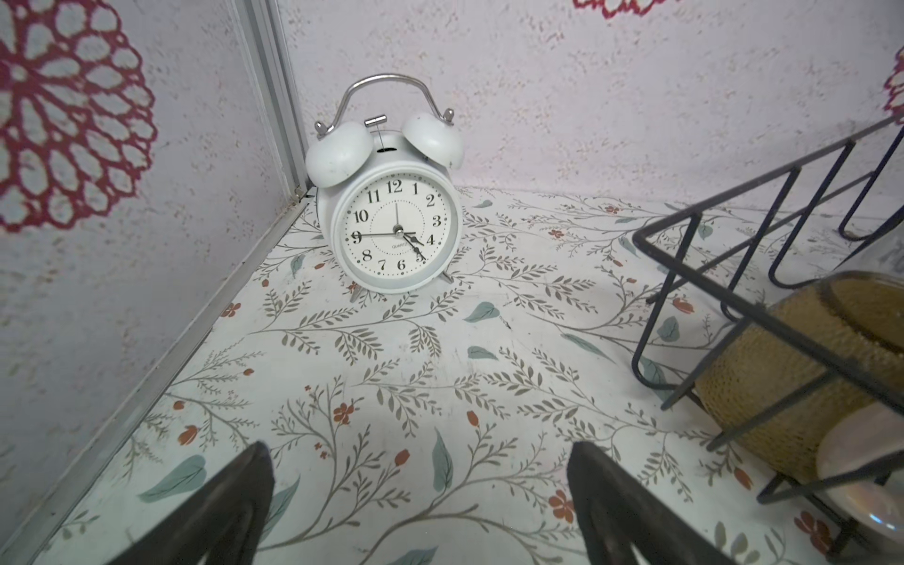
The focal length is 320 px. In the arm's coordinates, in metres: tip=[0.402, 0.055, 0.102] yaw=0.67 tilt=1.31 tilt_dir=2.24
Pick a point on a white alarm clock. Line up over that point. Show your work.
White alarm clock: at (396, 230)
Where the gripper would land: (436, 537)
Offset right in the image: about -0.025 m
Offset up in the image: about 0.160 m
Image right, in the arm's axes = (cos(yaw), sin(yaw)) = (cos(0.67), sin(0.67)) = (0.784, 0.621)
Image up, in the arm's axes = (-sin(yaw), cos(yaw)) = (-0.621, 0.784)
Move = offset right * image right + offset up * image up = -0.025 * (0.784, 0.621) + 0.160 * (-0.621, 0.784) = (-0.119, 0.110) m
Target = tip + move = (0.402, 0.055) + (-0.119, 0.110) = (0.283, 0.165) m
Distance to move = sqrt((-0.119)^2 + 0.110^2) = 0.162 m
Lined up already (within 0.02 m)? 0.162 >= 0.02, so no
